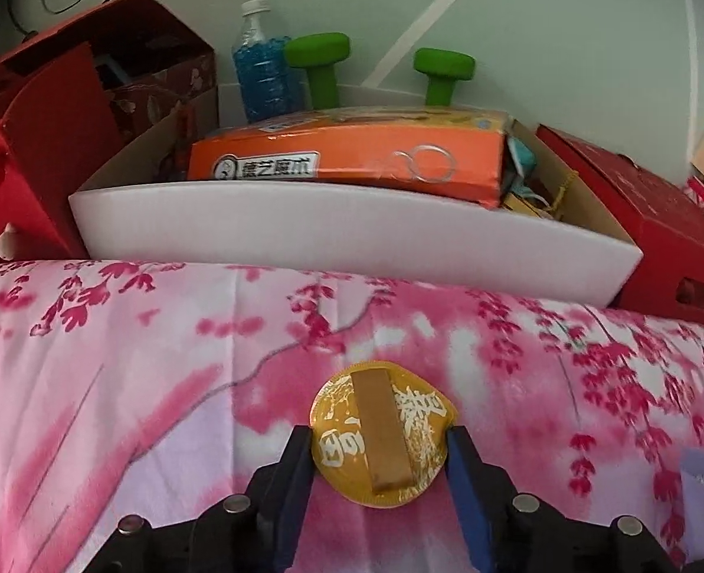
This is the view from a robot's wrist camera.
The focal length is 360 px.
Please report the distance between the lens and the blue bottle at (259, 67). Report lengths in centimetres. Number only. 35.9
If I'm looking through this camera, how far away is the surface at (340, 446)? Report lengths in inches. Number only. 4.2
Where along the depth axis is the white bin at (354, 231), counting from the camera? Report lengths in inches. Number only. 8.1
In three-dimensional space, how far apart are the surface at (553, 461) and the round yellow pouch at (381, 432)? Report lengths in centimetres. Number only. 8.6
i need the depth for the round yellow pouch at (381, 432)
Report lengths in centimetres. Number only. 10.7
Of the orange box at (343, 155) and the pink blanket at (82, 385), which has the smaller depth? pink blanket
